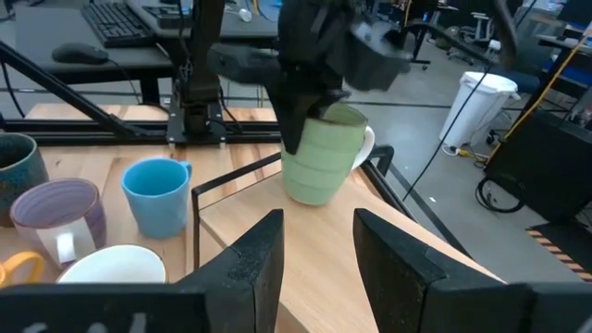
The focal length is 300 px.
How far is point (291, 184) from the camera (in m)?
0.35
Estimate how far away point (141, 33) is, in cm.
92.7
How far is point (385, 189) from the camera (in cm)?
63.9
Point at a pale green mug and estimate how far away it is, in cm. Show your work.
Location: (318, 162)
Edge pixels: (290, 196), (349, 106)
Apparent size = sqrt((349 - 290)^2 + (196 - 106)^2) = 108 px
Real size ≈ 12.3 cm
Depth = focal length * real size / apparent size = 300 * 12.3 / 108 = 34.2 cm
